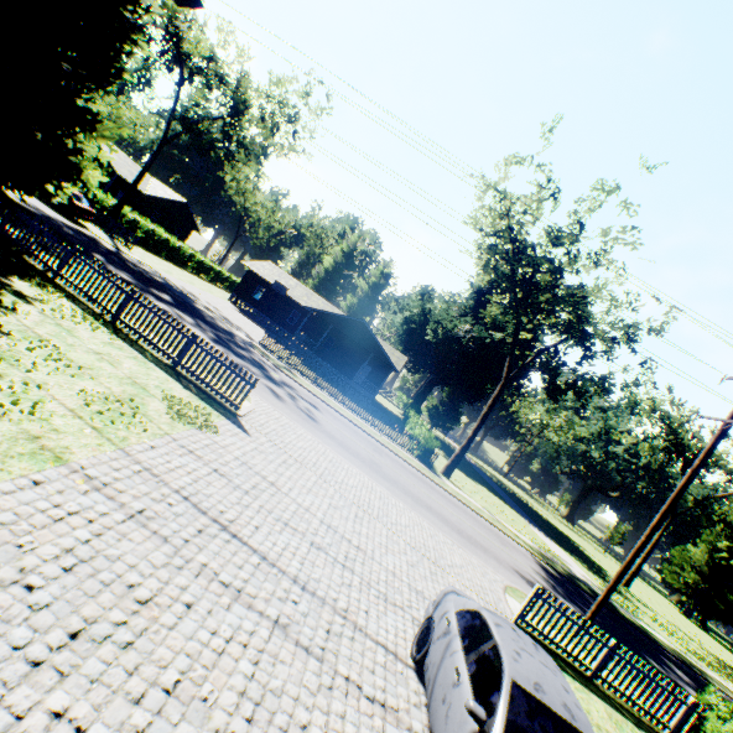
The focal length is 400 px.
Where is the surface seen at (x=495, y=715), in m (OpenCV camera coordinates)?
(1.48, 3.98, 4.66)

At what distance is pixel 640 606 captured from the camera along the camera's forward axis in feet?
114

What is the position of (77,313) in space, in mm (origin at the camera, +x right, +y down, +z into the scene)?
(-8236, -1508, 11140)

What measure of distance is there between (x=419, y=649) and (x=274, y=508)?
12.3 ft

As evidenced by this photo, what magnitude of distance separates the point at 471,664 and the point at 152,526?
4.82m

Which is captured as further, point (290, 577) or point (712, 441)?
point (712, 441)

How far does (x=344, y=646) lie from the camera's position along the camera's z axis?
6.07m

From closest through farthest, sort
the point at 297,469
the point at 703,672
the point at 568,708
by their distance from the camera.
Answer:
the point at 568,708, the point at 297,469, the point at 703,672

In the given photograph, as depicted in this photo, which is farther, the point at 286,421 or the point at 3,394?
the point at 286,421

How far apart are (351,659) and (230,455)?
5.11m

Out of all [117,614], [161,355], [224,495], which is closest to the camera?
[117,614]

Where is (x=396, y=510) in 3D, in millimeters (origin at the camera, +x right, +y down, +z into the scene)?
(1031, 4922, 13710)

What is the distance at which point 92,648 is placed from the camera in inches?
149

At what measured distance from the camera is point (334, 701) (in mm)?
5067

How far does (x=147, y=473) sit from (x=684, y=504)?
91.5 meters

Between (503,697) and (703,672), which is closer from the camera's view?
(503,697)

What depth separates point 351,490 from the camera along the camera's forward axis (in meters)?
12.6

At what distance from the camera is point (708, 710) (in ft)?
37.1

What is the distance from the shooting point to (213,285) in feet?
168

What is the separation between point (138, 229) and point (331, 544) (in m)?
38.5

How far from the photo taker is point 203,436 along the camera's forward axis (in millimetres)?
9372

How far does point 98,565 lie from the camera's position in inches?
181

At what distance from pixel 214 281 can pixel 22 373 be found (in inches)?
2048
